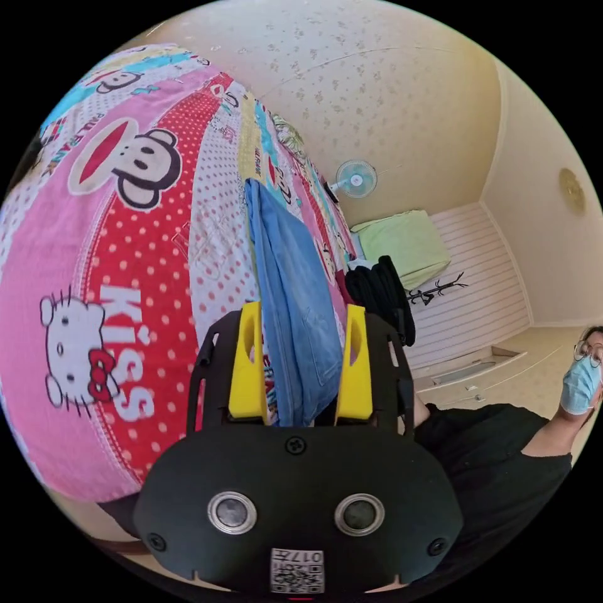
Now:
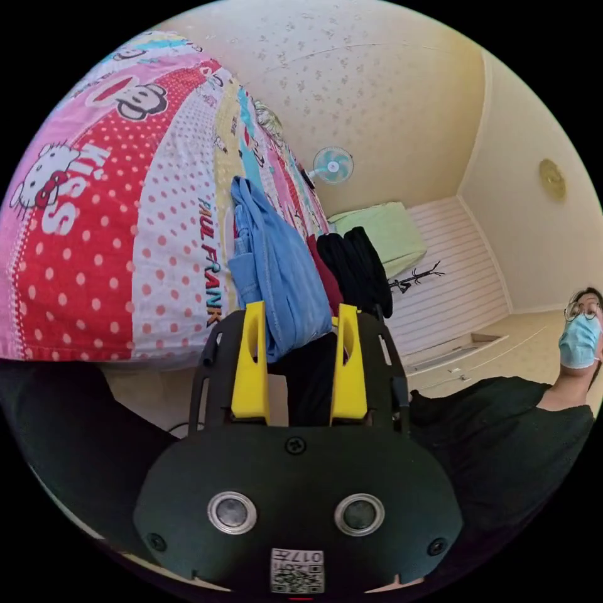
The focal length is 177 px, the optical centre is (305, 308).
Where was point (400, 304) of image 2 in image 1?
[422, 315]
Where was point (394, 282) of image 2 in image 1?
[417, 293]
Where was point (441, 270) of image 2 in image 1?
[464, 281]
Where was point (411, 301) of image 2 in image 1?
[433, 312]
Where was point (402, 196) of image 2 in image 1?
[425, 204]
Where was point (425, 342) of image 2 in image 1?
[446, 354]
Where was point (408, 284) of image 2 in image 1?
[431, 296]
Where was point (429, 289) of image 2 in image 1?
[452, 301]
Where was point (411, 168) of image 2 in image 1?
[434, 176]
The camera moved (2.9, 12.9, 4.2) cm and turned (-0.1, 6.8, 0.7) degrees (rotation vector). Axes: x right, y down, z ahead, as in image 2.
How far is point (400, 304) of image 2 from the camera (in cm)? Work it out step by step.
Match in image 1: (422, 315)
Lens distortion: too large to triangulate
Depth by eye ≈ 222.4 cm
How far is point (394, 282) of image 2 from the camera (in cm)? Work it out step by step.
Match in image 1: (417, 293)
Lens distortion: too large to triangulate
Depth by eye ≈ 214.8 cm
